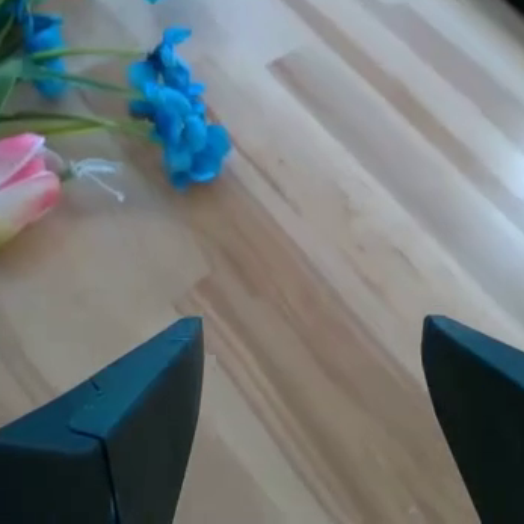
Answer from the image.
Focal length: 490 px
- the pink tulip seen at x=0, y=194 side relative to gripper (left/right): left
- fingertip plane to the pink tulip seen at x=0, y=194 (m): 0.074
